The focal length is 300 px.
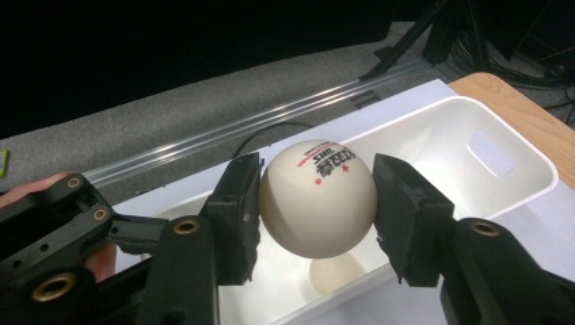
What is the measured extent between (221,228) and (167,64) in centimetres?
115.3

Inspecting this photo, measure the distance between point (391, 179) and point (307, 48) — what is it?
1228mm

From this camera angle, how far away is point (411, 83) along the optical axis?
1.305 meters

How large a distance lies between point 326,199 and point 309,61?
143.2cm

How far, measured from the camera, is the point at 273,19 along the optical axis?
3.518ft

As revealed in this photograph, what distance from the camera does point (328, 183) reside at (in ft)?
0.274

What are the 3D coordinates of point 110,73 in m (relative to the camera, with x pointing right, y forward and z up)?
(-0.621, 1.031, 0.311)

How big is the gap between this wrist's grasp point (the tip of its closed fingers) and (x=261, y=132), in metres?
1.117

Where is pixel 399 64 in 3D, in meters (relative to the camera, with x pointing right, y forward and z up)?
(0.524, 1.370, 0.456)

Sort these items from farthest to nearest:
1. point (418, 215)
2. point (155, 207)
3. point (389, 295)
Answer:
point (155, 207)
point (389, 295)
point (418, 215)

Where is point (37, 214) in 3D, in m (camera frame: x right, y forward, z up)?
(-0.115, 0.135, -0.024)

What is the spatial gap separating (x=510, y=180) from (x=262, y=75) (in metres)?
1.265

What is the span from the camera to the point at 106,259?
14.5cm

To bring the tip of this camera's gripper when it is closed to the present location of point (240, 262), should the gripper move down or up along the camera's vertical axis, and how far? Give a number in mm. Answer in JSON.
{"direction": "down", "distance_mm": 19}

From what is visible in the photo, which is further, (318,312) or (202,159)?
(202,159)

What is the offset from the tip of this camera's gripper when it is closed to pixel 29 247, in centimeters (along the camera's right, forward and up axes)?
(-11.8, 1.2, -3.0)

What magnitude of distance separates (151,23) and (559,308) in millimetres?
1123

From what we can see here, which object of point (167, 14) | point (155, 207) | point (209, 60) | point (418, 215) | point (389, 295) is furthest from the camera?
point (209, 60)

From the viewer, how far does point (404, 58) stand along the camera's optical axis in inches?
54.69

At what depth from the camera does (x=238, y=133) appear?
1.214 metres

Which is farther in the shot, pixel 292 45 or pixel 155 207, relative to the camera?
pixel 292 45

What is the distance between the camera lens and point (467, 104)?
0.800 ft

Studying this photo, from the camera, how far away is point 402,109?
37.0 cm

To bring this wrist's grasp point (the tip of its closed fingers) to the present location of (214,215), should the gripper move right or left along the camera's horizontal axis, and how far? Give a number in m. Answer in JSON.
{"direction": "left", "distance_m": 0.026}

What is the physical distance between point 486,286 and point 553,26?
4.835 ft

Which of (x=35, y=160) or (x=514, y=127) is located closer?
(x=514, y=127)

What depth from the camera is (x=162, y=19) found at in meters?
0.948
